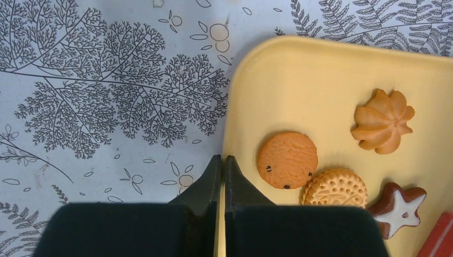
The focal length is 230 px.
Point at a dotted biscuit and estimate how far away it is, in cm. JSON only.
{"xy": [337, 187], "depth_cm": 15.9}
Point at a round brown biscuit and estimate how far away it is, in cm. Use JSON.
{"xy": [287, 163], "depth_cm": 15.1}
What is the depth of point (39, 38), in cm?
12.0
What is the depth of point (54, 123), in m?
0.133
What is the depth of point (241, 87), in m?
0.142
